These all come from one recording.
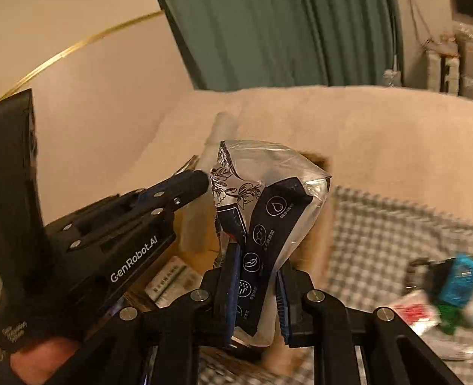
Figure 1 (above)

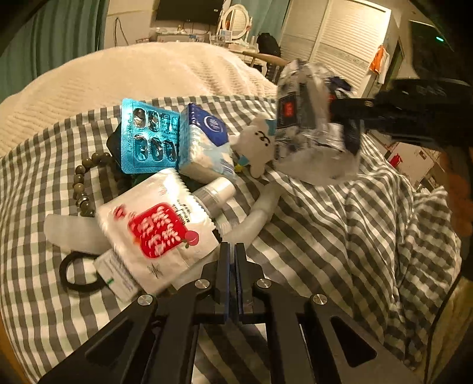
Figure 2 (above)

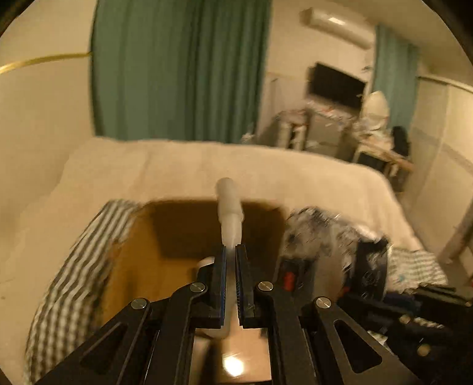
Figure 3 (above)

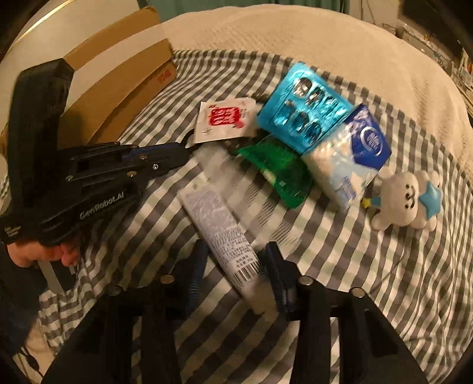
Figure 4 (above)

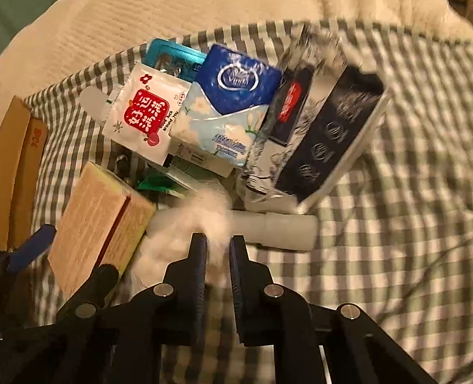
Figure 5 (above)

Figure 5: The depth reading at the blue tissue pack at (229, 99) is 5.9 inches.
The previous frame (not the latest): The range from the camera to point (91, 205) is 3.8 inches.
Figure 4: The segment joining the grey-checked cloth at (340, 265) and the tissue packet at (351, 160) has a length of 3.0 inches.
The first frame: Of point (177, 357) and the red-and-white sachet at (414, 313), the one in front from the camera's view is point (177, 357).
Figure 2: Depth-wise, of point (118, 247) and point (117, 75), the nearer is point (118, 247).
